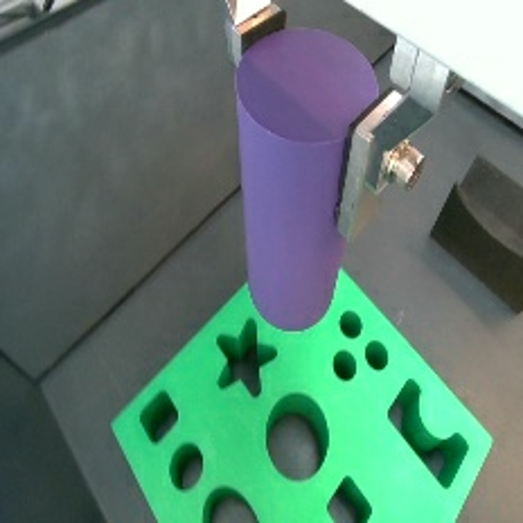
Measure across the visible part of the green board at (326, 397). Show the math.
Real span ≈ 28.1 cm
Opposite edges: (136, 397), (456, 397)
Span in the image = 456 − 136 = 320 px
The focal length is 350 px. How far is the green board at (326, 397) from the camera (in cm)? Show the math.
Depth = focal length × real span / span in the image = 350 × 28.1 / 320 = 30.7 cm
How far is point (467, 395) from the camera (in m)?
0.36
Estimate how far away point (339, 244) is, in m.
0.16
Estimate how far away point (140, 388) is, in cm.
35.5
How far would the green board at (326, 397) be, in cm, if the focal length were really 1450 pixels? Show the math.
Depth = focal length × real span / span in the image = 1450 × 28.1 / 320 = 127.3 cm
